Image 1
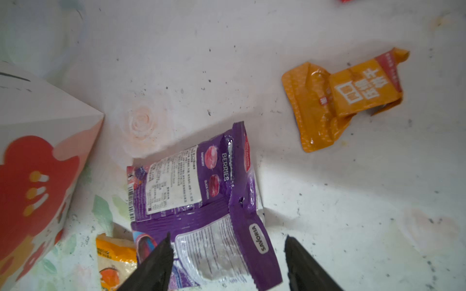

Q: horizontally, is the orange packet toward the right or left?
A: right
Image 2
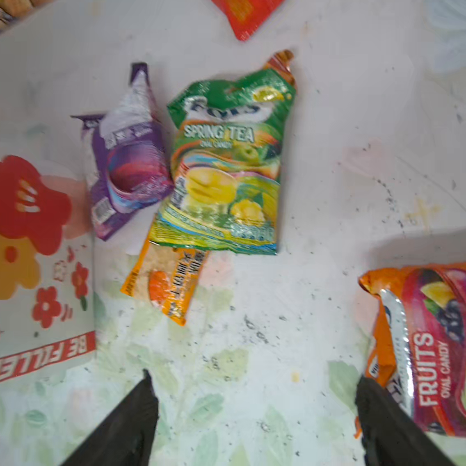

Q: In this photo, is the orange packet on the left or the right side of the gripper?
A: left
